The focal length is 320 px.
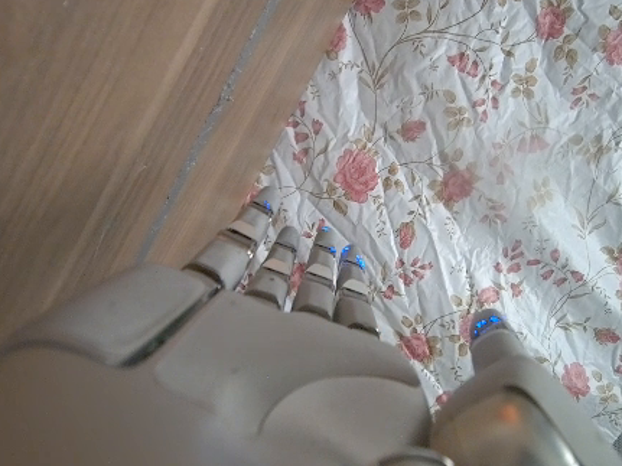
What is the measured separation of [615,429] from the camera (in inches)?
21.93

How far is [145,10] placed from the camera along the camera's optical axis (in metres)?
0.170

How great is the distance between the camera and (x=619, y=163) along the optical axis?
0.501 metres

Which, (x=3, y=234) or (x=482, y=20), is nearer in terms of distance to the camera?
(x=3, y=234)

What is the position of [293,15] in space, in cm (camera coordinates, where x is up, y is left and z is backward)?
(20.5, 1.5, -33.6)

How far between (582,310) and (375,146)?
47.2 centimetres

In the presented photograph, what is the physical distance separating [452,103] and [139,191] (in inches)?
18.97

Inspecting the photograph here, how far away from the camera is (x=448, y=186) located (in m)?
0.541

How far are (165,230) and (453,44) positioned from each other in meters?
0.501

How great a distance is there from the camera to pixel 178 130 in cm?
25.5

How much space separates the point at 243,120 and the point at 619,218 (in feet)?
2.107

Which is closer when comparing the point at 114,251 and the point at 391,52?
the point at 114,251

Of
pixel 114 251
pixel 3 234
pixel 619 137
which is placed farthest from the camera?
pixel 619 137

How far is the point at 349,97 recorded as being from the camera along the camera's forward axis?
0.541 metres

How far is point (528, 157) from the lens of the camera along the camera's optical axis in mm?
520

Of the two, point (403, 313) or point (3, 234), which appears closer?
point (3, 234)

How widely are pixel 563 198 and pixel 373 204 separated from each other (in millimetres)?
336

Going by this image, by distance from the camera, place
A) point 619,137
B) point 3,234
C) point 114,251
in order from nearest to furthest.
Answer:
point 3,234
point 114,251
point 619,137

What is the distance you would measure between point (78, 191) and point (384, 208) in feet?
1.444

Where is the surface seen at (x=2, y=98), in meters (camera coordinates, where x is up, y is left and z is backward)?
(0.046, 0.113, -0.134)

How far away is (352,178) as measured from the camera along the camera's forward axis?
55.0cm

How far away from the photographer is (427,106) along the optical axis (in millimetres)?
526

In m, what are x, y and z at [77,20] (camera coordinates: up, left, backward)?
(0.079, 0.093, -0.143)
